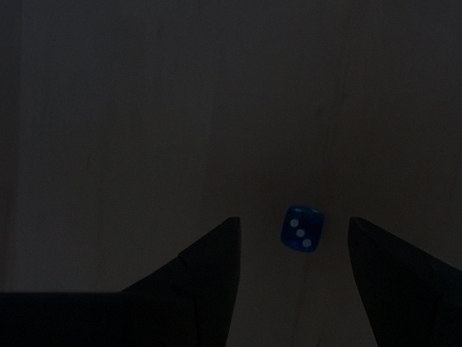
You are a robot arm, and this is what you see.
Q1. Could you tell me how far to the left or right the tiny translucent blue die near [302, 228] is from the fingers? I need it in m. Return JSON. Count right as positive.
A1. {"right_m": 0.005}

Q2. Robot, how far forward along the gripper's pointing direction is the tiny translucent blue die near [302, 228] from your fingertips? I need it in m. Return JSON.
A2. {"result_m": 0.011}

